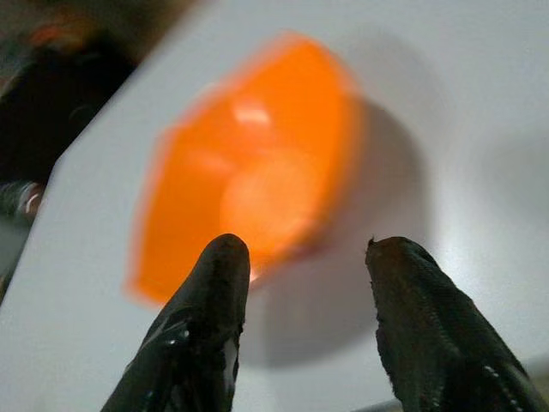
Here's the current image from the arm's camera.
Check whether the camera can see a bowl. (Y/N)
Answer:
Y
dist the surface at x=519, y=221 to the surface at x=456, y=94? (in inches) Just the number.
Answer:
3.5
